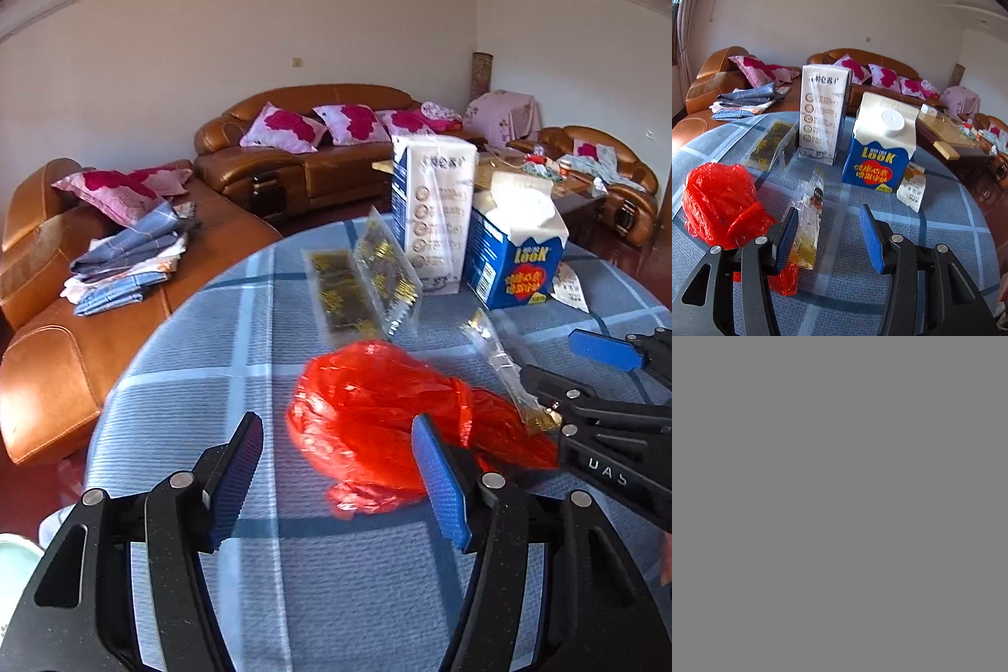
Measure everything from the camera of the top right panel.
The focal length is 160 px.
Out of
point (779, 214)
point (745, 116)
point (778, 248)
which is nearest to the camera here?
point (778, 248)

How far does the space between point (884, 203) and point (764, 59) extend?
2.57m

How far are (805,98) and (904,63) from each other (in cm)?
312.0

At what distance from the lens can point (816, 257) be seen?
130 mm

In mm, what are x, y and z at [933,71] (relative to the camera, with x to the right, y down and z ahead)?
(2050, -2050, 2522)

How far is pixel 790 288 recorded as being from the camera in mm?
98

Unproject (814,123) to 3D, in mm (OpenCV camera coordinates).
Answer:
(-30, -55, 192)

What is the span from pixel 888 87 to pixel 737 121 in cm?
213.3

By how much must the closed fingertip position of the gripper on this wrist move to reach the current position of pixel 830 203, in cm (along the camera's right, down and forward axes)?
(-0.2, 0.3, 5.1)

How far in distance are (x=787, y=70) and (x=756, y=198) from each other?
1821 mm

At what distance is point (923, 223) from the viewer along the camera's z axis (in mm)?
172

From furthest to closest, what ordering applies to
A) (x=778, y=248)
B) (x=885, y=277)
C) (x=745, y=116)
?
(x=745, y=116) → (x=885, y=277) → (x=778, y=248)

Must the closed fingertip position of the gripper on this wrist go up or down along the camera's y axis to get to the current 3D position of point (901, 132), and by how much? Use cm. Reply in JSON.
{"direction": "up", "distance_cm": 7.4}

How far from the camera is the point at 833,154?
0.21 meters

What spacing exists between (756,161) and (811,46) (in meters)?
2.48

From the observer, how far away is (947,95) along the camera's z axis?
260.7 centimetres

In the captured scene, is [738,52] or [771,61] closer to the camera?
[738,52]

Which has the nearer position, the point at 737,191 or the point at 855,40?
the point at 737,191

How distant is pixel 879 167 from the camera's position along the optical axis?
18.7cm

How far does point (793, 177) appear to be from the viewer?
0.20 meters

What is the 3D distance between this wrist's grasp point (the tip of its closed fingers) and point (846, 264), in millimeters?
54

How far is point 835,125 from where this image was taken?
0.19 meters

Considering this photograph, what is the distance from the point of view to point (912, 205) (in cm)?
18.5

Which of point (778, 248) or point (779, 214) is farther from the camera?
point (779, 214)

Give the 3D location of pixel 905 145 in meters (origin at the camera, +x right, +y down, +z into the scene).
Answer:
(0.071, -0.024, 0.161)

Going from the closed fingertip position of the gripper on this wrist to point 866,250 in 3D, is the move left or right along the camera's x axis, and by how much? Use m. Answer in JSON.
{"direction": "right", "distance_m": 0.036}

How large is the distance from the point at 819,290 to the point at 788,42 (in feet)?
8.61
